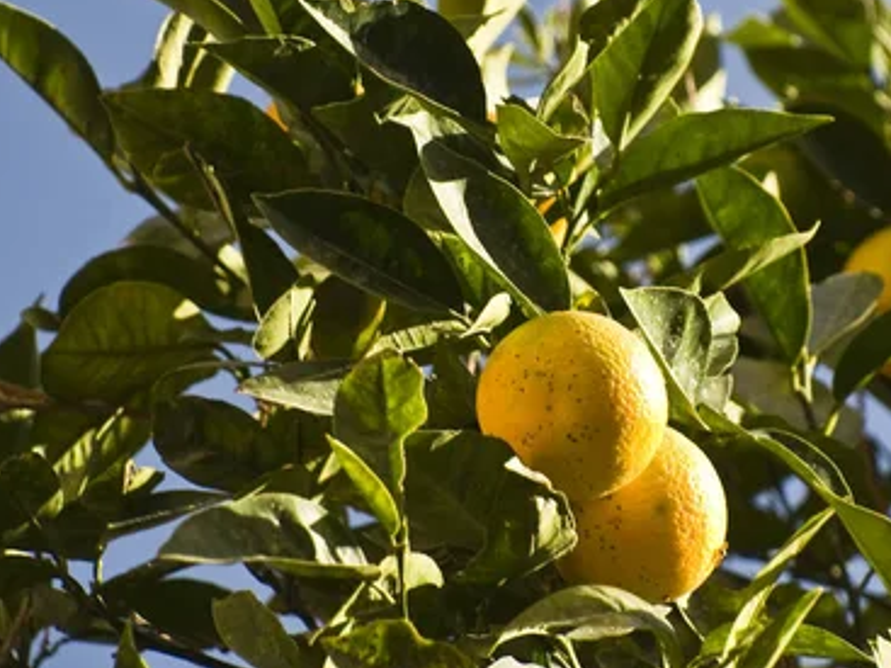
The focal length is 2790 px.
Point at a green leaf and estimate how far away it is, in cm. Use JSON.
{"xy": [697, 149], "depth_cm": 104.6}
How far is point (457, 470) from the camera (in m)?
0.911
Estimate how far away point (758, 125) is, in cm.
104.0
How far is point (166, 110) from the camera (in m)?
1.030
